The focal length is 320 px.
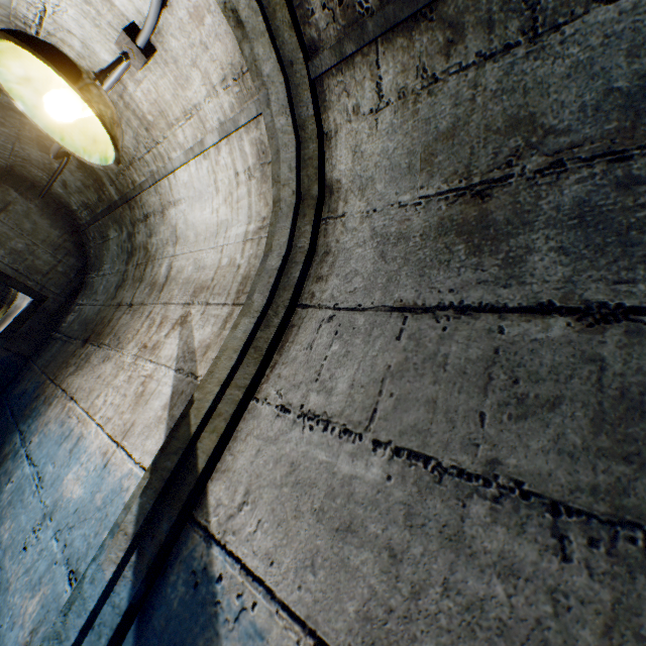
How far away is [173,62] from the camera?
1.42 meters

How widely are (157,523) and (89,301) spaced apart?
9.81 feet

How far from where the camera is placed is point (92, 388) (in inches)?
70.7

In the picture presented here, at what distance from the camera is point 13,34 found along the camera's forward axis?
0.98 meters

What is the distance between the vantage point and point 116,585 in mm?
804

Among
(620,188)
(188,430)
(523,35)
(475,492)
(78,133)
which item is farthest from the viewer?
(78,133)

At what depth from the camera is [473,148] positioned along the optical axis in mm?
829

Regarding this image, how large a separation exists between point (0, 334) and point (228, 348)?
3499mm

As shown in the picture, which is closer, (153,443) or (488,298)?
(488,298)

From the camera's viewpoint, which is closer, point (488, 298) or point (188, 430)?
point (488, 298)

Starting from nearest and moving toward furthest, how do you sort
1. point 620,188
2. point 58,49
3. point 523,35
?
1. point 620,188
2. point 523,35
3. point 58,49

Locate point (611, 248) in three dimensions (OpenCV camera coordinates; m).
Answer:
(0.53, -0.14, 0.59)

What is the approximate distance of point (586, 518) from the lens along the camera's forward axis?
1.46 ft

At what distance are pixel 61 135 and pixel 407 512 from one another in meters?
1.87

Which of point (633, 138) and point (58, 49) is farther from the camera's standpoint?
point (58, 49)

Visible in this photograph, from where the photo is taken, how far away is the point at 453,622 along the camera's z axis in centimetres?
46

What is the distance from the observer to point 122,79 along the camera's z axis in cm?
164

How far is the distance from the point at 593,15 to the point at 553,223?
1.40ft

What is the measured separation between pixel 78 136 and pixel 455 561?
1.92m

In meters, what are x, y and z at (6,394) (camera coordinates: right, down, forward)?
(-2.87, 0.64, 2.93)

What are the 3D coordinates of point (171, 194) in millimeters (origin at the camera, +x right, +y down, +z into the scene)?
(-942, -798, 2004)

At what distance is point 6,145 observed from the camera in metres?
2.62

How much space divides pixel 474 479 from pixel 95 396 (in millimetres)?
1864
